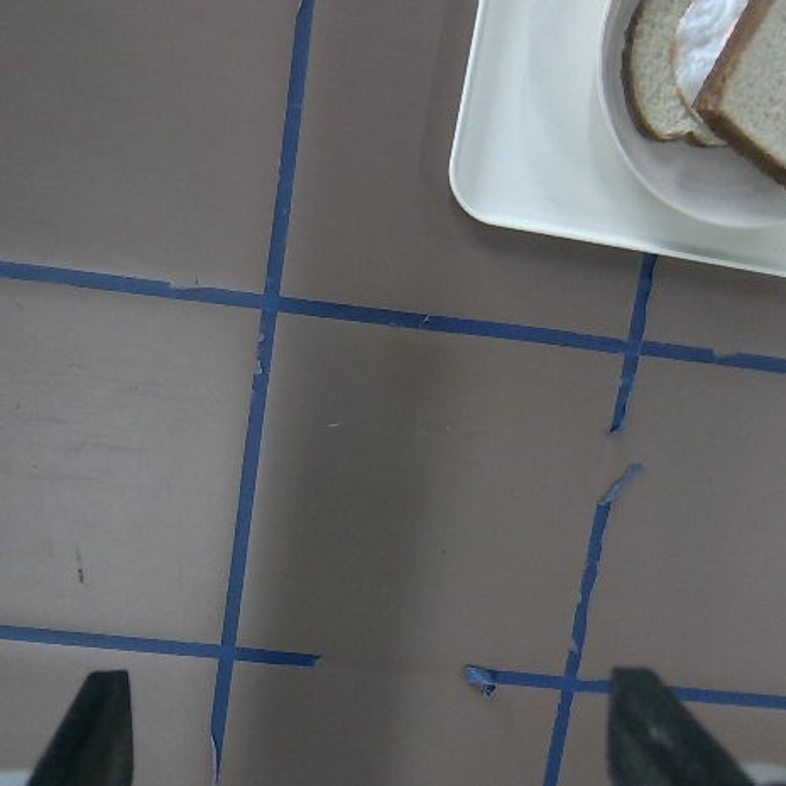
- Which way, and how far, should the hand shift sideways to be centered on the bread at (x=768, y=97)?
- Looks like 25.1 centimetres right.
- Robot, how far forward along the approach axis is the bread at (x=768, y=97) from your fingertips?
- The bread at (x=768, y=97): 31.2 centimetres.
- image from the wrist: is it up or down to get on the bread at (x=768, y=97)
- Up in the wrist-cam view.
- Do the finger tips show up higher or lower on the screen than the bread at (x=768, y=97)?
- The finger tips are lower in the image.
